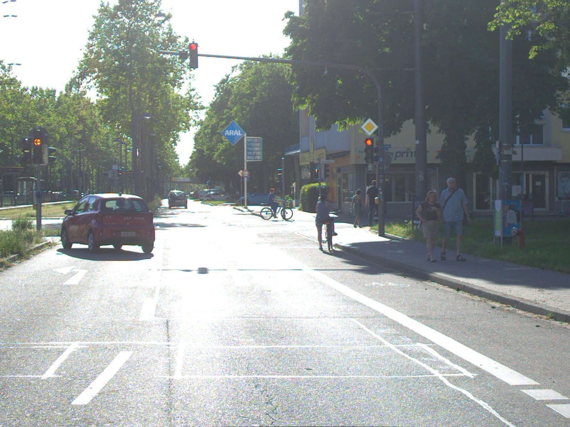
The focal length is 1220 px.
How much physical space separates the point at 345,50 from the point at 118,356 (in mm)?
29939

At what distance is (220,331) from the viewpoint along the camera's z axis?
522 inches

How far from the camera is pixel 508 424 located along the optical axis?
8007mm

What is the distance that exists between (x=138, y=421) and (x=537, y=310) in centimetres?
912

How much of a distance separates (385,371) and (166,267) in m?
14.9

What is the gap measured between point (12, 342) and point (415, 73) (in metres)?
30.5

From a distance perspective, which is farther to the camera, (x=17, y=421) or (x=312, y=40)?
(x=312, y=40)

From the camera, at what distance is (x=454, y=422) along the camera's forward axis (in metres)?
8.14

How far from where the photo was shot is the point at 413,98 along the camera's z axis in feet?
135

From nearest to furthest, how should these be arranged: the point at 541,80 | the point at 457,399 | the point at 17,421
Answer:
the point at 17,421
the point at 457,399
the point at 541,80

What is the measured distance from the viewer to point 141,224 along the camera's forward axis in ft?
100

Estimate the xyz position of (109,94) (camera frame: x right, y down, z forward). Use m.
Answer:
(-11.30, -7.60, 78.61)

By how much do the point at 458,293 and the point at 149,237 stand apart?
43.2ft

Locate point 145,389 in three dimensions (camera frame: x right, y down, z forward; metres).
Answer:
(-1.04, 1.30, 9.07)

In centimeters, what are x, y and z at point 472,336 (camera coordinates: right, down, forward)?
(199, 130, 1294)

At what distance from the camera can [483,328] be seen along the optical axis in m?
13.8

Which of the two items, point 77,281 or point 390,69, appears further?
point 390,69

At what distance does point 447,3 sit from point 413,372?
2905 centimetres

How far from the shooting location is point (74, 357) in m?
11.0

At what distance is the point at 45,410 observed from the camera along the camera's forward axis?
824 cm

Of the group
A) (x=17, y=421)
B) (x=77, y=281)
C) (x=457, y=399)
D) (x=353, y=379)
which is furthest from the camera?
(x=77, y=281)

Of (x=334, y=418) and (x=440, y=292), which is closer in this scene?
(x=334, y=418)

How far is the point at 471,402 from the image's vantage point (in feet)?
28.9
